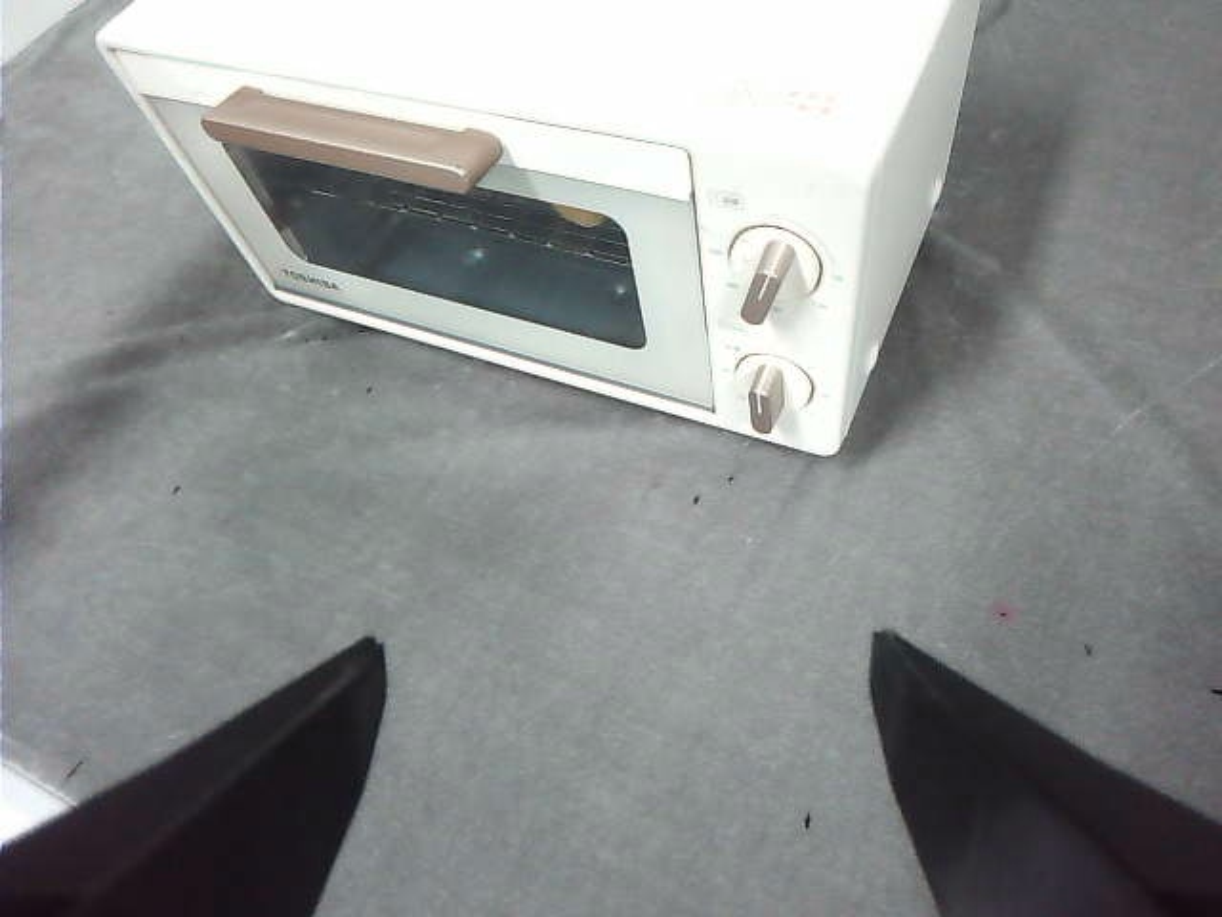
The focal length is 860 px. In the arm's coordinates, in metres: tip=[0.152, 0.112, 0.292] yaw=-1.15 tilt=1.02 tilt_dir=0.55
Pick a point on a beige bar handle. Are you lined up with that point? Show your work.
Beige bar handle: pixel (447, 161)
Spot straight below the gripper: below the image
Gap right in the image ≈ -0.087 m
Gap up in the image ≈ 0.242 m
Image right, in the arm's axes = (cos(yaw), sin(yaw)) = (cos(-1.15), sin(-1.15)) = (0.408, -0.913)
Image up, in the arm's axes = (-sin(yaw), cos(yaw)) = (0.913, 0.408)
Move = gap right × image right + gap up × image up = -0.087 × (0.408, -0.913) + 0.242 × (0.913, 0.408) = (0.185, 0.178) m
New position = tip + move = (0.152, 0.112) + (0.185, 0.178) = (0.337, 0.290) m
Distance to move = √(0.185² + 0.178²) = 0.257 m
Lined up (within 0.02 m)? 0.257 ≥ 0.02, so no
